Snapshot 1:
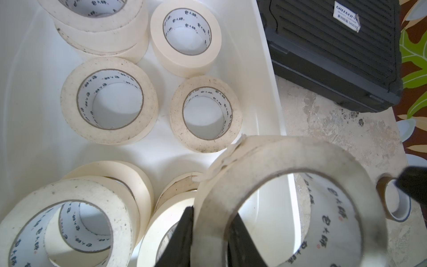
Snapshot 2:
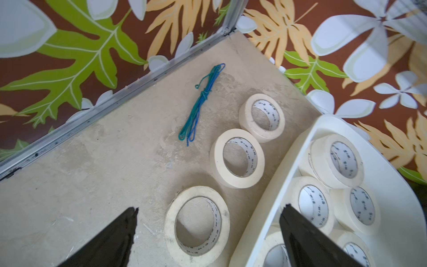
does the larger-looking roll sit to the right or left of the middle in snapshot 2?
right
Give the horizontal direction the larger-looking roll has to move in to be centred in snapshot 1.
right
